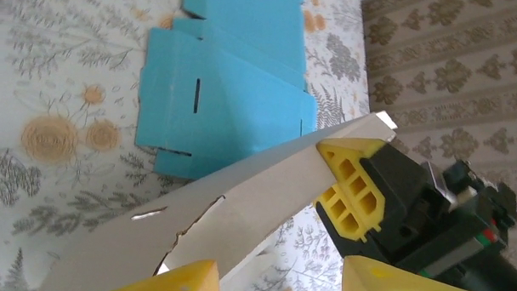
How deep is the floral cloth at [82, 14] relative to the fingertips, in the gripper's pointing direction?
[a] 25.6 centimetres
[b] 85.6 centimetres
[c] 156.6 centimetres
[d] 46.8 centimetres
[a] 25.6 centimetres
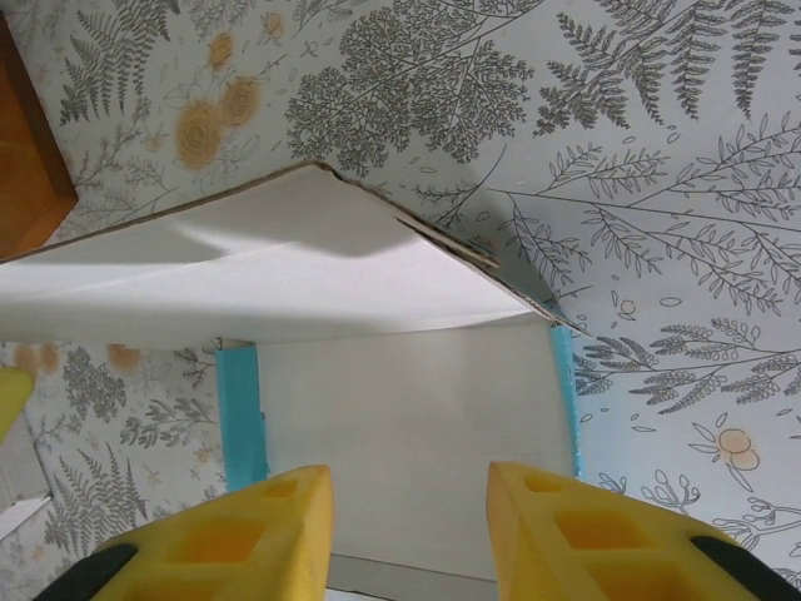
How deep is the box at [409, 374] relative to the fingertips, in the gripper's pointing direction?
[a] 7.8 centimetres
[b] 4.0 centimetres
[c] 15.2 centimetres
[c] 15.2 centimetres
